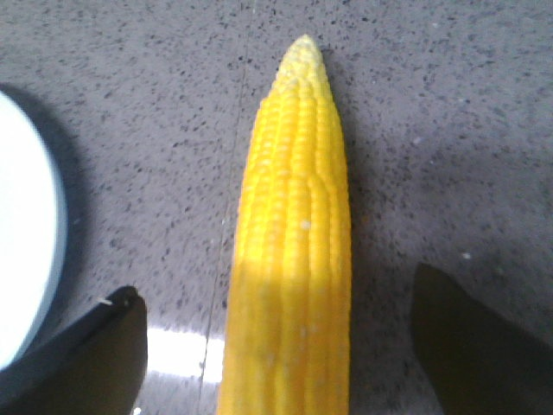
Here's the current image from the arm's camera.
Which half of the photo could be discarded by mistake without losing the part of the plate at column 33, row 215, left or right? Right.
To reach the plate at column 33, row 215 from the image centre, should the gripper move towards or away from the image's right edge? Away from.
